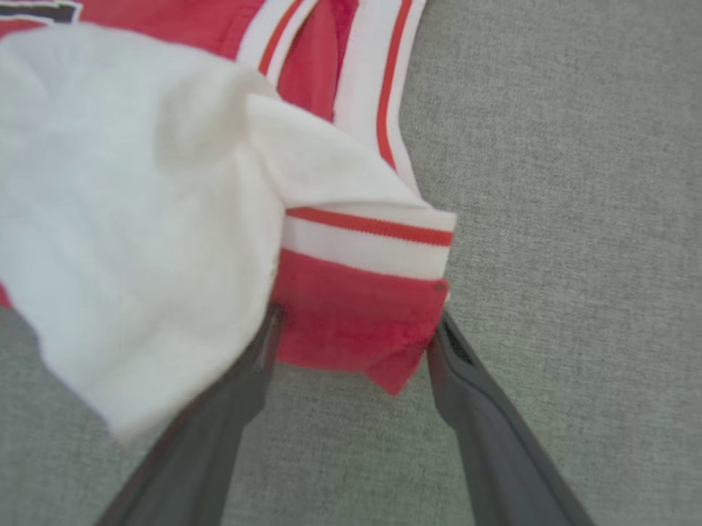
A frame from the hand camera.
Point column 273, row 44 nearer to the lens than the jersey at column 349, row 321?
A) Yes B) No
B
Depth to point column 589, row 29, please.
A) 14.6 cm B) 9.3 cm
A
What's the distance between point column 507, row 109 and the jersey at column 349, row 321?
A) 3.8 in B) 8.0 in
A
